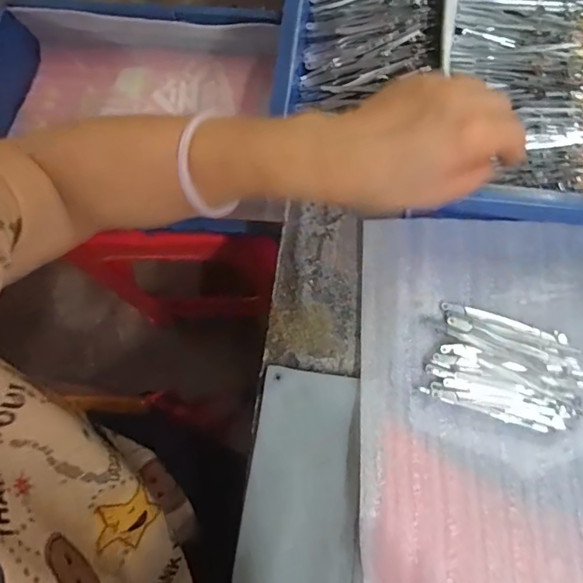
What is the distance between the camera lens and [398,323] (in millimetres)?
379

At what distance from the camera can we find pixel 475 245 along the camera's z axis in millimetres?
384

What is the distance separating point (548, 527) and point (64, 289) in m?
1.14

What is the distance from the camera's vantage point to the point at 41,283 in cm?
104.6

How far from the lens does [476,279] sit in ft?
1.25

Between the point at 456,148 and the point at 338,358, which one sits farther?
the point at 338,358

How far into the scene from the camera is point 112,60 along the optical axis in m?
0.66

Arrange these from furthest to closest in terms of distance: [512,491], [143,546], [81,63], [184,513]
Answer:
[81,63], [184,513], [143,546], [512,491]

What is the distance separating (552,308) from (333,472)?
21.9 centimetres

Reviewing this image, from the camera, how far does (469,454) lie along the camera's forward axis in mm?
353

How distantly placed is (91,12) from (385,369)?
0.56 meters

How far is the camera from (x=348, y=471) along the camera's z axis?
1.196 feet

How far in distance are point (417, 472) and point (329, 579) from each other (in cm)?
9.4

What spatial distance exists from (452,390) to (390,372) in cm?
4.9

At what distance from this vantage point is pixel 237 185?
0.28 metres

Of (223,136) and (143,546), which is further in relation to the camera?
(143,546)

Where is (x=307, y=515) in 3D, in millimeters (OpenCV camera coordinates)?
(18, 156, 365)

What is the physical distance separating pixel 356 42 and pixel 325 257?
0.18 meters

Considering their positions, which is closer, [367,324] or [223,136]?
[223,136]

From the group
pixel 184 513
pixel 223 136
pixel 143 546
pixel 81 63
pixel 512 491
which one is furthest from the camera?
pixel 81 63

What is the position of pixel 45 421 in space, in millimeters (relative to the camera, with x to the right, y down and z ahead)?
(-131, 68, 301)

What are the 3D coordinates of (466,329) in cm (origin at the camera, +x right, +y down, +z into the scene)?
(14.4, 2.8, 36.7)

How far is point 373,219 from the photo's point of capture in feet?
1.29
